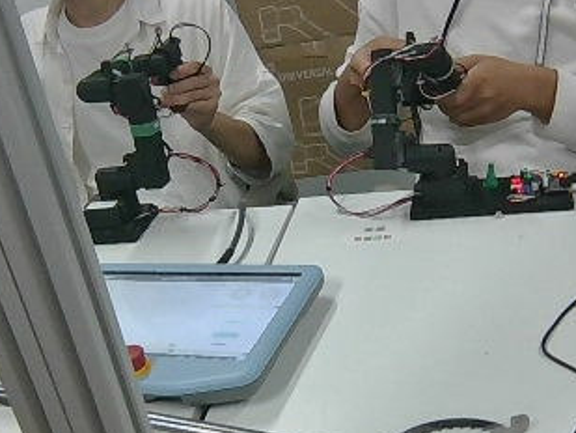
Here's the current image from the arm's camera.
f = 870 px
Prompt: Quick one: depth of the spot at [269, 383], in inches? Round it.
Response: 32 in

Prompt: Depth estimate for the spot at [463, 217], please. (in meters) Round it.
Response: 1.05 m

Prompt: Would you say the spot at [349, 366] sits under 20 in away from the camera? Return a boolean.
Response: false

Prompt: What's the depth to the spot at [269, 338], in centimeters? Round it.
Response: 83 cm

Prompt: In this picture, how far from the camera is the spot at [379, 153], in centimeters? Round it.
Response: 108 cm

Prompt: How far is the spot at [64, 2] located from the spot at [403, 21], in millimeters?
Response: 609 mm

